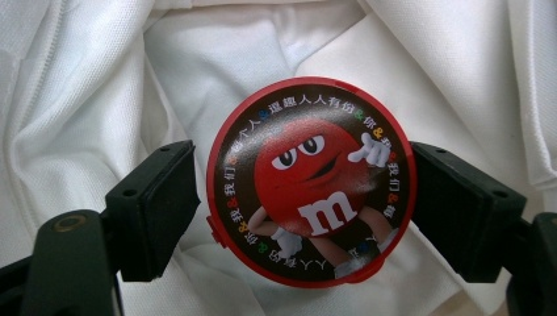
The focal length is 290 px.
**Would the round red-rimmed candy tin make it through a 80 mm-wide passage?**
yes

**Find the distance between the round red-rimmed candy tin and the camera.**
about 77 mm

